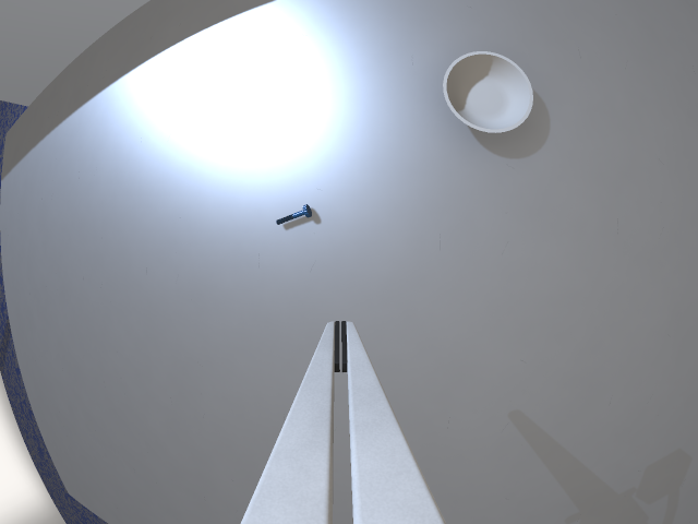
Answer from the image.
**Question:** How far away from the viewer does the bolt at (x=296, y=215) sit (centimeters)?
**Answer:** 29.4 centimetres

**Question:** Compute the depth of the bowl at (x=488, y=92) in camera coordinates. Answer in centimeters.
**Answer:** 24.6 centimetres

**Question:** What is the true 3D distance from the bolt at (x=296, y=215) to the bowl at (x=488, y=92) (centimeters)?
**Answer:** 20.6 centimetres

**Question:** Estimate the real-world distance between point (x=176, y=501) and point (x=376, y=334). Answer in centimeters.
**Answer:** 46.9 centimetres

**Question:** For this photo, is point (x=180, y=377) or point (x=431, y=307) closer to the camera?
**Answer:** point (x=431, y=307)

